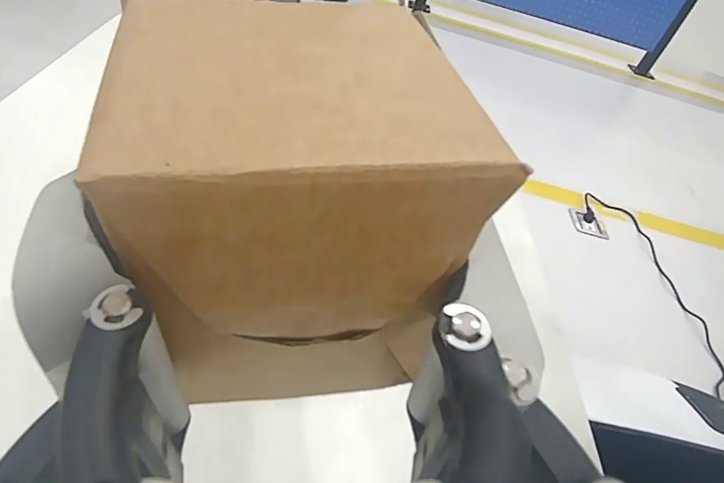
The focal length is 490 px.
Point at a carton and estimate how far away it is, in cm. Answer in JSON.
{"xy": [284, 141], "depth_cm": 8.2}
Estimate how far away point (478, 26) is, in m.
3.01
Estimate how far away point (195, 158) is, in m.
0.08
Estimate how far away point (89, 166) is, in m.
0.08
